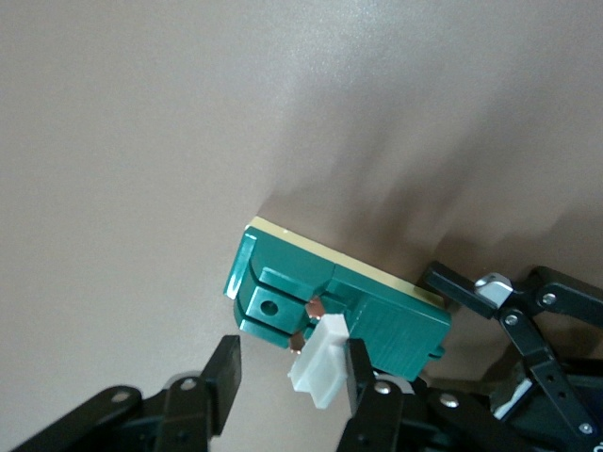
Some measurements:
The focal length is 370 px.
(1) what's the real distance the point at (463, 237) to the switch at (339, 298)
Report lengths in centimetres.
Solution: ~7.5 cm
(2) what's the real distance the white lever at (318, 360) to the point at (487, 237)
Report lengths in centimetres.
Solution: ~11.2 cm
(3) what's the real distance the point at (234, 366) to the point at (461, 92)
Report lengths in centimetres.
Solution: ~15.9 cm
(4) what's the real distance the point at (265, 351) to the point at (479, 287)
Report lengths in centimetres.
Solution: ~13.9 cm
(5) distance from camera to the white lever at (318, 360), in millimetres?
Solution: ~152 mm
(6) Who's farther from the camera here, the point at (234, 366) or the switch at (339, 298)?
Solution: The switch at (339, 298)
